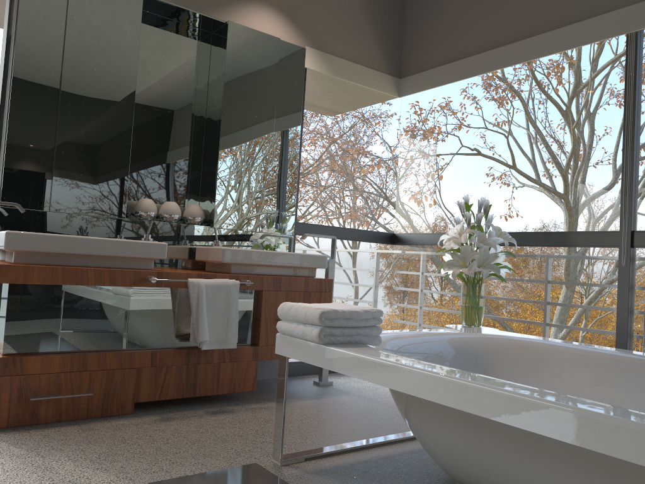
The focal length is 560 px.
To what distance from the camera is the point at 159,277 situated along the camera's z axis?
9.28 feet

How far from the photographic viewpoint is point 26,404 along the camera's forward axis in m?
2.47

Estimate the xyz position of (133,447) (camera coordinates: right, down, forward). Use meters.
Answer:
(-0.77, 0.86, 2.28)

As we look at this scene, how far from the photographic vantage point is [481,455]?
1.78 meters

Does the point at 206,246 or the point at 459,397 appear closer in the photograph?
the point at 459,397

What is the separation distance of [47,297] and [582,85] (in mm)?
15057

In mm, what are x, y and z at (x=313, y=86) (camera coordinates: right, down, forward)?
(-146, -2572, 9598)

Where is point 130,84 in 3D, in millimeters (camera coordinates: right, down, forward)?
(-1096, -869, 3191)

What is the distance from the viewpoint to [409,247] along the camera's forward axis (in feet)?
55.7

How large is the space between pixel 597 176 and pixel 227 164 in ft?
11.1

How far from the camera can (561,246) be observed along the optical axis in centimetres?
336

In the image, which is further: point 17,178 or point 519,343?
point 17,178

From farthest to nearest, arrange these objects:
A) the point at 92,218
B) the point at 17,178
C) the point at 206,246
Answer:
the point at 206,246 > the point at 92,218 > the point at 17,178

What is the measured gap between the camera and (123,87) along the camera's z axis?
10.4 feet

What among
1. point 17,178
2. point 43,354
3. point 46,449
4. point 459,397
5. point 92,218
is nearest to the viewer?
point 459,397

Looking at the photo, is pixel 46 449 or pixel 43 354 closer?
pixel 46 449

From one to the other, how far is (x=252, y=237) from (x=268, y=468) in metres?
1.80

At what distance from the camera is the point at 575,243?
3.28m

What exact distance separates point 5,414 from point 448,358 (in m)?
1.97

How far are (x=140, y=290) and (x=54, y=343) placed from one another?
0.46 metres

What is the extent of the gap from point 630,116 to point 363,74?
1.93 meters

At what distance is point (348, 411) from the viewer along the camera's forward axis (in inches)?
121

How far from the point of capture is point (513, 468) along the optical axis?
1.69 m
